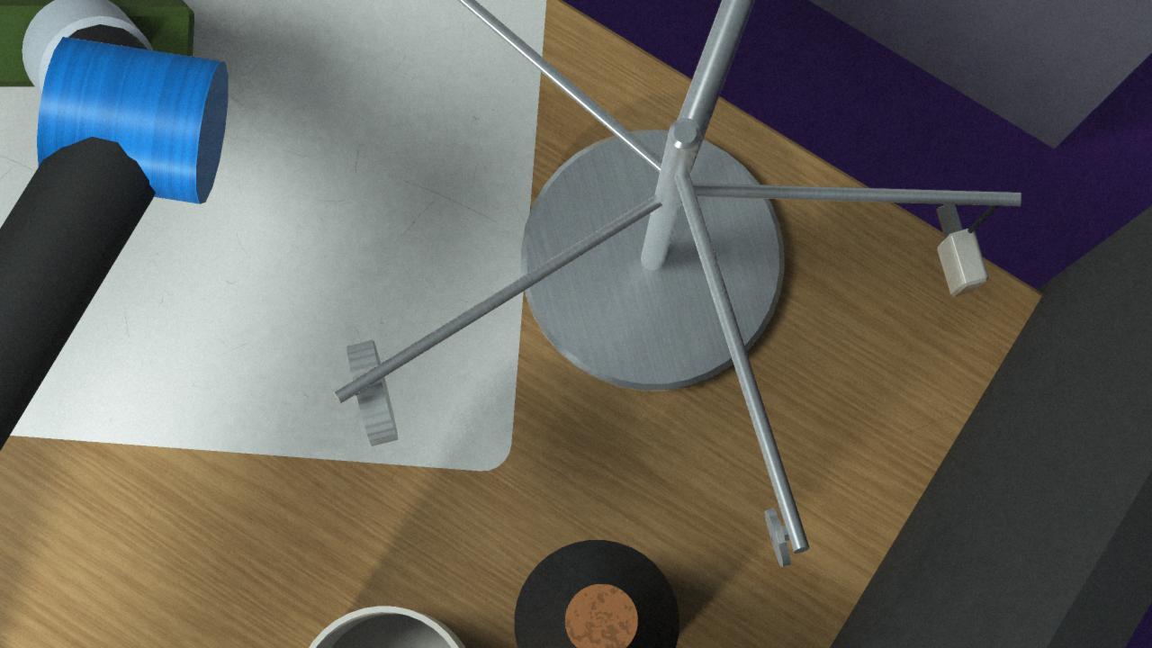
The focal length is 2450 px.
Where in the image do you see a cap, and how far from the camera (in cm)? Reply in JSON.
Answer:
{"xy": [373, 395], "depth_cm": 110.1}

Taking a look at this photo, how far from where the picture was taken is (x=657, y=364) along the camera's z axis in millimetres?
1313

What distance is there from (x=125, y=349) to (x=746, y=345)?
335 mm

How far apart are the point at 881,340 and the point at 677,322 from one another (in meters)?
0.113

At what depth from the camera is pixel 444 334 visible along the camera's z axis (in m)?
1.095

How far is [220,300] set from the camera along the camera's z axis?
133.0 centimetres

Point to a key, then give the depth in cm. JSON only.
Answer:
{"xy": [778, 537], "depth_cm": 104.1}

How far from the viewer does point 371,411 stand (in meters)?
1.101

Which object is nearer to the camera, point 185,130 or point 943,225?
point 185,130

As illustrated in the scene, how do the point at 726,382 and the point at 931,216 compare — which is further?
the point at 931,216

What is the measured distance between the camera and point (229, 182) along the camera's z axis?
133.8cm

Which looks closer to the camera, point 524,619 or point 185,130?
point 185,130

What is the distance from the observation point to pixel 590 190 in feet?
4.347

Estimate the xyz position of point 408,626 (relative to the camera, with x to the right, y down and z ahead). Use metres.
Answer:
(-0.089, 0.161, 1.304)

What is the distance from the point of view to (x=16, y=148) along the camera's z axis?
1339mm

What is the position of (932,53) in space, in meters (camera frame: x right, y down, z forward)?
(0.310, -0.235, 2.126)

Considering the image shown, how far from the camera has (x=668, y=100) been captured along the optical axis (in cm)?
134.6

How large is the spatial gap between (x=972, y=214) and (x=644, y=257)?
0.930 meters

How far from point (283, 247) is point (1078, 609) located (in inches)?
26.95
